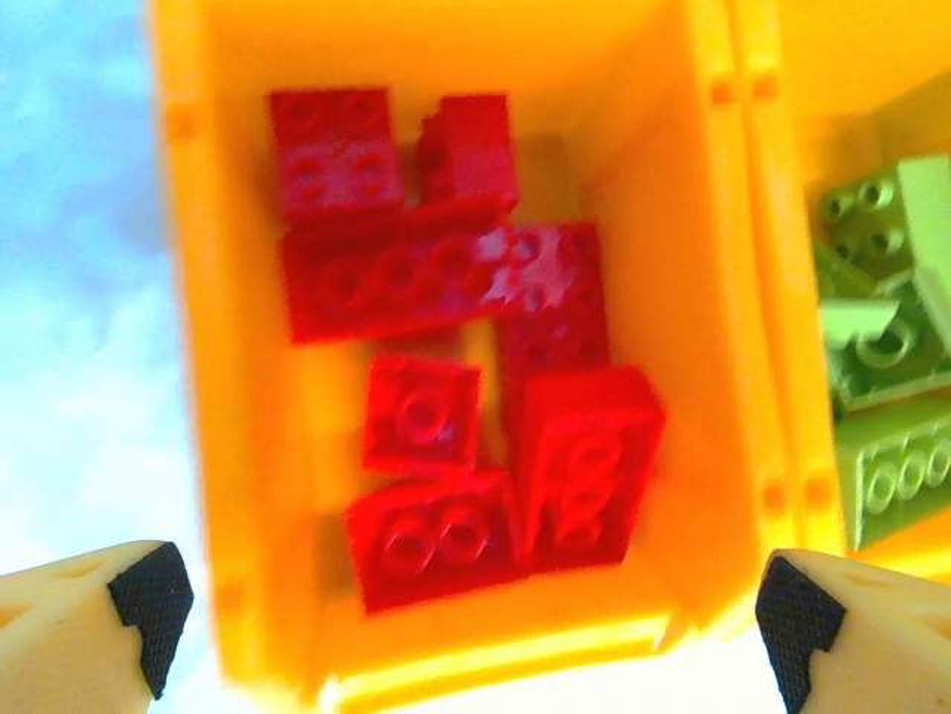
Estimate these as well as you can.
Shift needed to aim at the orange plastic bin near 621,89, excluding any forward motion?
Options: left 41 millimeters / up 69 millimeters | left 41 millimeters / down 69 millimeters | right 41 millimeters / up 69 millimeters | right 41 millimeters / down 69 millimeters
right 41 millimeters / up 69 millimeters

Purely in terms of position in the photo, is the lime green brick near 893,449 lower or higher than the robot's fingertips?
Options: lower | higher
higher

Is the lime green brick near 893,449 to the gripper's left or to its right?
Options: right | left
right

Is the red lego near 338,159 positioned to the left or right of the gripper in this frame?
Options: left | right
left

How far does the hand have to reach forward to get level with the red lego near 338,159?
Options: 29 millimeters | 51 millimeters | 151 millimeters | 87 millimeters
87 millimeters

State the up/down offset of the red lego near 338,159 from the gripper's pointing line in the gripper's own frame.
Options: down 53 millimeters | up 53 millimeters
up 53 millimeters

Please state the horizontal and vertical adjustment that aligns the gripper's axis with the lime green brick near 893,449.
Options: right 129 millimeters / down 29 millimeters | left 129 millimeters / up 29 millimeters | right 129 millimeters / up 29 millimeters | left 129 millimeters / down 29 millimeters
right 129 millimeters / down 29 millimeters

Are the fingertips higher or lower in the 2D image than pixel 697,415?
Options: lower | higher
lower

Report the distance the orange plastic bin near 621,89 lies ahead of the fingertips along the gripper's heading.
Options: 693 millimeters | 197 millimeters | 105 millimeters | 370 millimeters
105 millimeters

